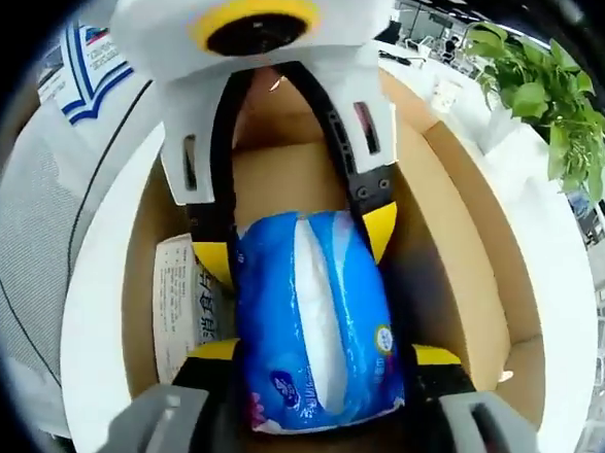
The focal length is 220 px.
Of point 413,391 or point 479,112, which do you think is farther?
point 479,112

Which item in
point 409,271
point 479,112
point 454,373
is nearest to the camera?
point 454,373

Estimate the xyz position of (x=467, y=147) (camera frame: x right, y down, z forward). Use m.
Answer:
(0.303, -0.158, 0.301)

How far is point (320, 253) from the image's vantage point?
0.370 ft

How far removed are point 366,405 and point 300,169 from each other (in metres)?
0.213

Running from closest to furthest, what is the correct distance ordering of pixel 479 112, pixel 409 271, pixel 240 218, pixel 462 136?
pixel 409 271 < pixel 240 218 < pixel 462 136 < pixel 479 112

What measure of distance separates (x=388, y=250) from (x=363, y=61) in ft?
0.365

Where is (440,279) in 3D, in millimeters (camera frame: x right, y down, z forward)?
(66, 25, 87)

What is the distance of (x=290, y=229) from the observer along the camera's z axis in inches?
4.80

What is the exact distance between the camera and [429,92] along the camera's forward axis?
432 millimetres

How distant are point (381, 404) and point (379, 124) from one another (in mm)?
137

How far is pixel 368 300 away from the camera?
0.102m

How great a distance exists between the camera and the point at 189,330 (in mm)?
88

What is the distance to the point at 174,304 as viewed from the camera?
0.094 metres

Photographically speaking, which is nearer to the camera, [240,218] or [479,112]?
[240,218]

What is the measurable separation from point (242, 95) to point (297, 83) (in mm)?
26

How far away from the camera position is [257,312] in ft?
0.340

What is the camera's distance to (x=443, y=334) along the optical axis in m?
0.080

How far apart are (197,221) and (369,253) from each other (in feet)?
0.311

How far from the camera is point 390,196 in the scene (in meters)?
0.103

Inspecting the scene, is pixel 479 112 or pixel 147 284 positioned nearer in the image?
pixel 147 284

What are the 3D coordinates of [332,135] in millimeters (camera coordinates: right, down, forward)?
(13, -41, 90)
